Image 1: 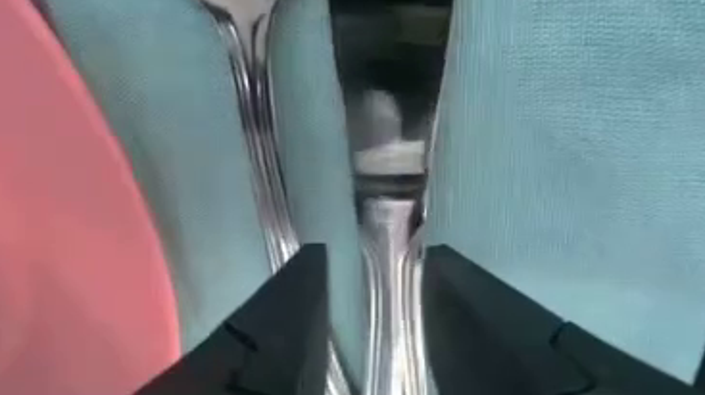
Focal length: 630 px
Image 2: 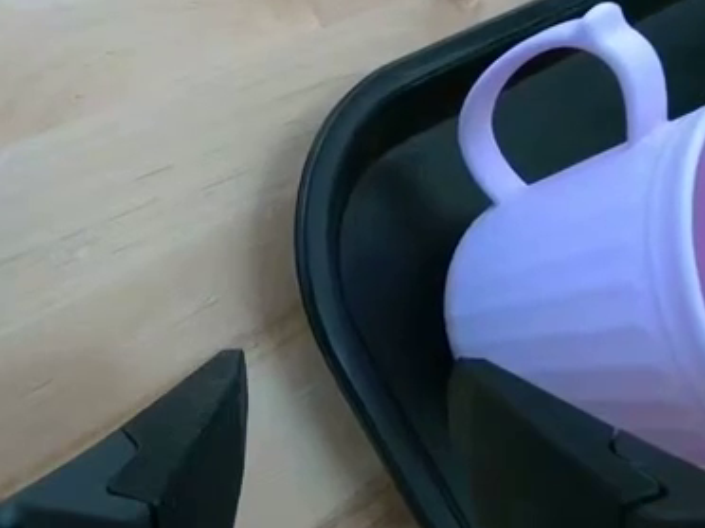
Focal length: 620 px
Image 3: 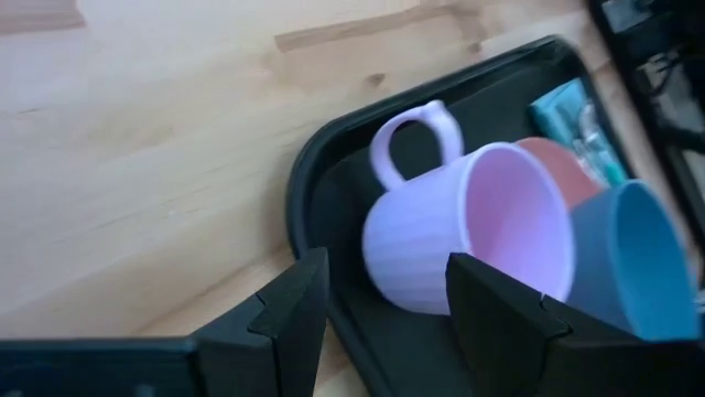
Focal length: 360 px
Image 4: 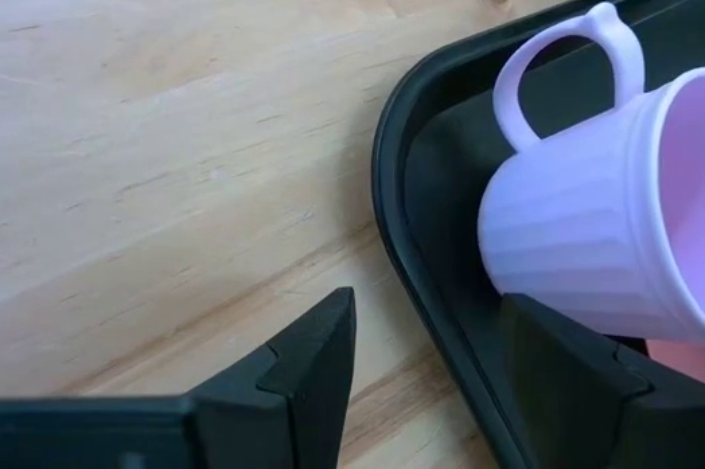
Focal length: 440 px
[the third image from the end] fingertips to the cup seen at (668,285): 0.06 m
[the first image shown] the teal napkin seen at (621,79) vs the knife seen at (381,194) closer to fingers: the knife
